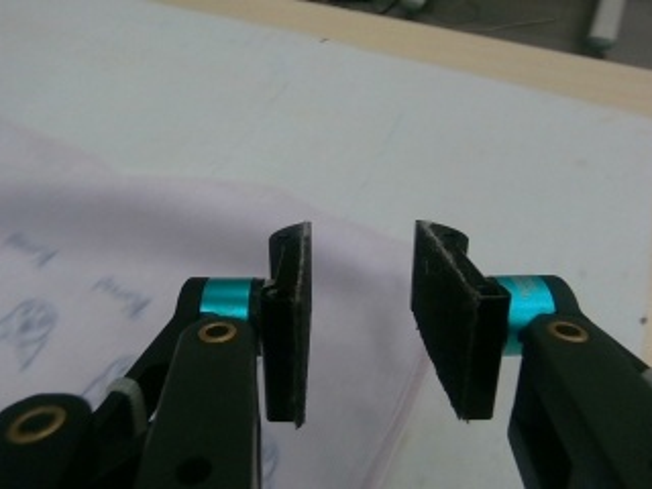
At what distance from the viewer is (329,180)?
21.5cm

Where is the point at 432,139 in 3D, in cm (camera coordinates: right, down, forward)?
(5.5, -5.4, 23.0)

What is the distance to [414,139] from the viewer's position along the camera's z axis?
230 millimetres

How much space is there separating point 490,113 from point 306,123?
3.90 inches

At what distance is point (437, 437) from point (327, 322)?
0.06m

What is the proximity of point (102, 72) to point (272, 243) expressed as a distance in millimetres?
246

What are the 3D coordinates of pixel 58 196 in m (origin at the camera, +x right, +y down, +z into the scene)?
(-0.132, -0.024, 0.215)

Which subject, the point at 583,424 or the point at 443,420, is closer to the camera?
the point at 583,424

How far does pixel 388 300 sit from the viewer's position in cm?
17.8

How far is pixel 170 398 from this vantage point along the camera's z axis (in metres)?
0.06

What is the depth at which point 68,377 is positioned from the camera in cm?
16.2

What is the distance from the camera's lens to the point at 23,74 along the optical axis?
277 mm

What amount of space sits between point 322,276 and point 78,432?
13.6 centimetres

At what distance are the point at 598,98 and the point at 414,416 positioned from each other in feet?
0.77

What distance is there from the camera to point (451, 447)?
0.15 m

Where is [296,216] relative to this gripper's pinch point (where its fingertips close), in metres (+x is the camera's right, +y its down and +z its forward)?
(-0.020, -0.019, 0.091)

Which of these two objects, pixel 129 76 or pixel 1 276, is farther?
pixel 129 76

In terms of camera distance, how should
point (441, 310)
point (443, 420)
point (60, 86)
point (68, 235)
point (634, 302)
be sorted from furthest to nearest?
point (60, 86) → point (68, 235) → point (634, 302) → point (443, 420) → point (441, 310)

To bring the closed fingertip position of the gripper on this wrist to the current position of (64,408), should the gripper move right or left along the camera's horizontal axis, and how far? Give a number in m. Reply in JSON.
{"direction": "left", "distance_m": 0.040}

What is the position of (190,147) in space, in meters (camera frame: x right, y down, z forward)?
(-0.071, -0.051, 0.232)

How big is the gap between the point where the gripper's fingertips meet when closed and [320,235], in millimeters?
85

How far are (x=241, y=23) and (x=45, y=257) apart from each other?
20.2 centimetres

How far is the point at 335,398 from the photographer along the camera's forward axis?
0.16 m

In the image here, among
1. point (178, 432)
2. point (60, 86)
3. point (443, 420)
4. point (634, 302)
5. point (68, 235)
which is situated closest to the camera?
point (178, 432)

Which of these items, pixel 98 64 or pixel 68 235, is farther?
pixel 98 64

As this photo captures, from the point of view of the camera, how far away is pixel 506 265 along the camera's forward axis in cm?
18.5

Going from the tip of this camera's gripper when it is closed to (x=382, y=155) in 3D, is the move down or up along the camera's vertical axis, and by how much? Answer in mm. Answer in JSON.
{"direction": "up", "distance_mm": 51}
